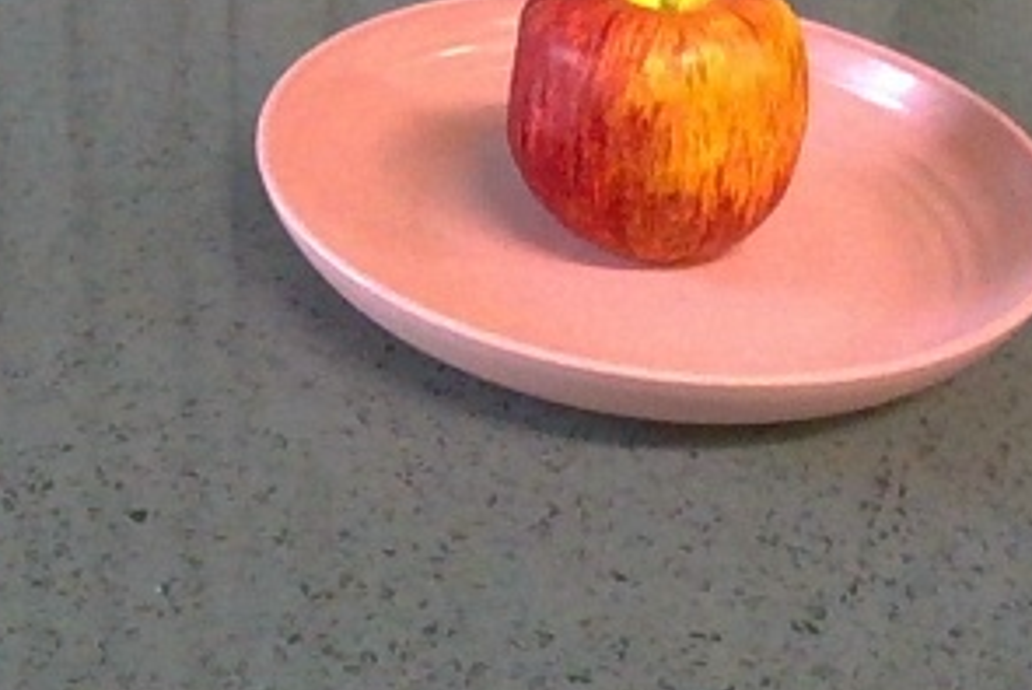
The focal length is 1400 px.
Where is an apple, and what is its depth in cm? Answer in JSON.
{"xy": [655, 120], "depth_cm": 29.3}
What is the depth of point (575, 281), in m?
0.328
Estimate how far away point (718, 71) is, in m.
0.293
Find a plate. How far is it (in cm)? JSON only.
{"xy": [918, 239], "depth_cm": 34.0}
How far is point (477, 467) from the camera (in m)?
0.275
